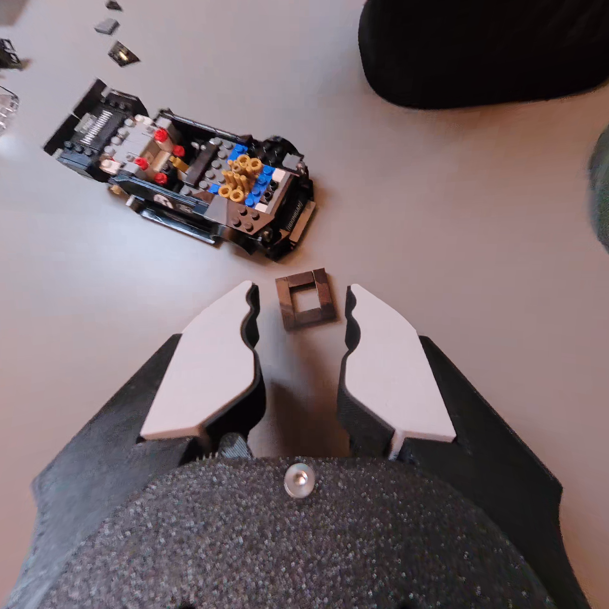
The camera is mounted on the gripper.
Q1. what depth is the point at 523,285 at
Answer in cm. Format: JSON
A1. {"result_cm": 15.7}

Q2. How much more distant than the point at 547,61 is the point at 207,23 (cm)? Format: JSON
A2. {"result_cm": 5.5}

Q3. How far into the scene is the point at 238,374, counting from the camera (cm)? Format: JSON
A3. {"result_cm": 7.5}

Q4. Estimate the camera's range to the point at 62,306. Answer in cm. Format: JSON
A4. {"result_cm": 16.9}

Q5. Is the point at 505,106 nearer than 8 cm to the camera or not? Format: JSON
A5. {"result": false}

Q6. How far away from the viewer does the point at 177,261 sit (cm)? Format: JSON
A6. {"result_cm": 17.3}

